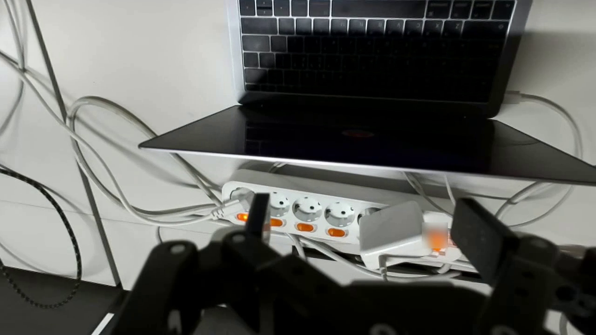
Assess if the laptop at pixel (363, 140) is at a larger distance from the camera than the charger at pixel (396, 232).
No.

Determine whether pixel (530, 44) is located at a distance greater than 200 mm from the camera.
Yes.

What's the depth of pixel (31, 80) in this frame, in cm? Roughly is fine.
47 cm.

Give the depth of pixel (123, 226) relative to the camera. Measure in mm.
579 mm.

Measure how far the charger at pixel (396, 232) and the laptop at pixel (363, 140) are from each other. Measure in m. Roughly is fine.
0.14 m.

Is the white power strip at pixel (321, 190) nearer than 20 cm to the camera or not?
No.

